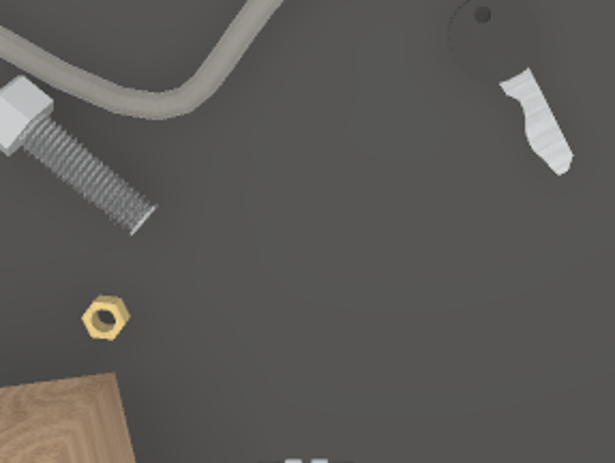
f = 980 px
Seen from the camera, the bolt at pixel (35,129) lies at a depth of 23.5 cm.
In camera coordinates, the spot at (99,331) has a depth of 25.5 cm.
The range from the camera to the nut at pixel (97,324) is 25.7 cm.
